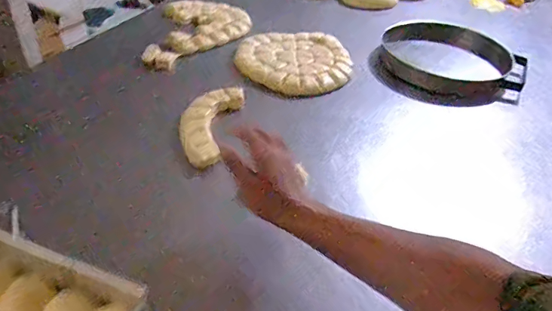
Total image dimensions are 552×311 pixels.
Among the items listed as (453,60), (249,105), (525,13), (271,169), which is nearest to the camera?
(271,169)

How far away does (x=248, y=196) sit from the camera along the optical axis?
53.9 cm

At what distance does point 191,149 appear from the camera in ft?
2.426

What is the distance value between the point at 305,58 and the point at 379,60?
20.4 centimetres

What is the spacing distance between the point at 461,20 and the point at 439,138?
849 millimetres

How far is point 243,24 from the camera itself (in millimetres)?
1152

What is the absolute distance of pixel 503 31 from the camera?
1572 mm

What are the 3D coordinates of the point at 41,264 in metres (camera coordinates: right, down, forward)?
(-0.214, 0.099, 0.385)

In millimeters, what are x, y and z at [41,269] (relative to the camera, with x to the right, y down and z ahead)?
(-212, 103, 382)

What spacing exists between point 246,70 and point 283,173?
492 mm

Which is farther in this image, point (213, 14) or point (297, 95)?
point (213, 14)

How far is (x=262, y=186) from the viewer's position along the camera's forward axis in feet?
1.741

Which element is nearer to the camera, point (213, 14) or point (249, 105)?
point (249, 105)

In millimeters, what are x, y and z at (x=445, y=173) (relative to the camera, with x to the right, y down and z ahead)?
(395, 43, 987)

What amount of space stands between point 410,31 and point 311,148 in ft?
1.730

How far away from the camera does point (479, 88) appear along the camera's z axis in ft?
3.192

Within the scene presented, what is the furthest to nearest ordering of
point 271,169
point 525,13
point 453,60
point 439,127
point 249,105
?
1. point 525,13
2. point 453,60
3. point 439,127
4. point 249,105
5. point 271,169

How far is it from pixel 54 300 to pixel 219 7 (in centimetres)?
99.0

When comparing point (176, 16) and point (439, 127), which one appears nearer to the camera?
point (439, 127)

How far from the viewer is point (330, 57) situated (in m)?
1.011

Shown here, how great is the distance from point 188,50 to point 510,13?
1.126m

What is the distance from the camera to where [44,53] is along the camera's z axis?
5.524 feet

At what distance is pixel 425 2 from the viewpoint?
4.853 feet
